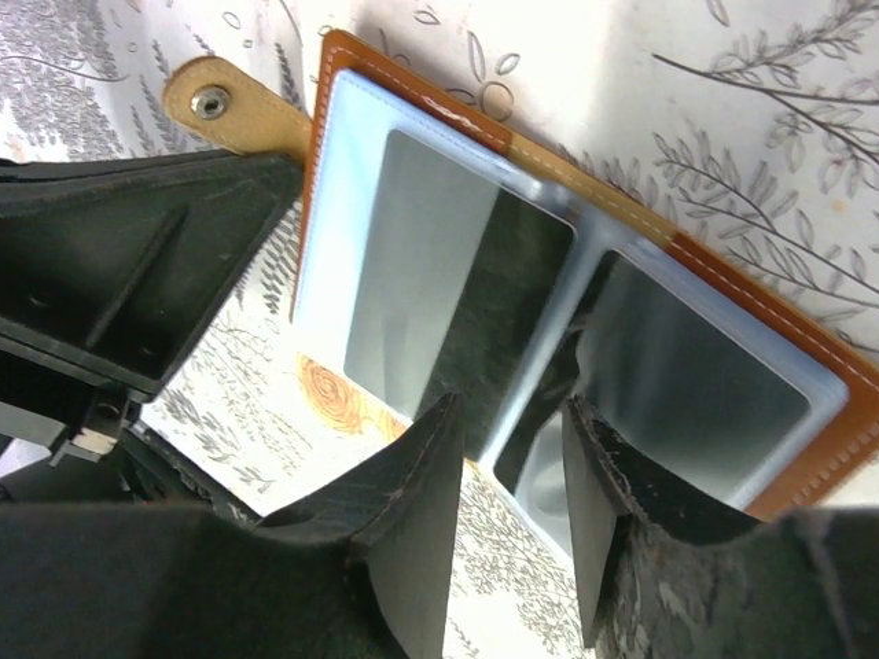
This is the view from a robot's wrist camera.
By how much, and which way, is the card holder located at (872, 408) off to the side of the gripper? For the fingers to line up with the card holder located at (872, 408), the hand should shift 0.069 metres to the right.
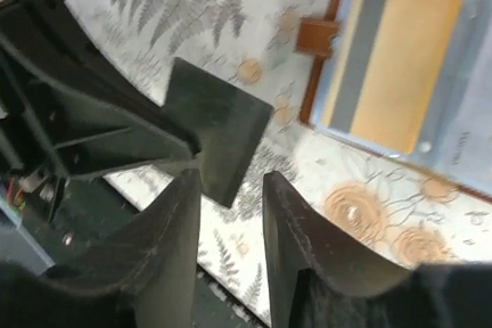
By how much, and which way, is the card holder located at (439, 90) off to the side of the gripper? For the fingers to line up with the card holder located at (439, 90), the hand should shift 0.105 metres to the right.
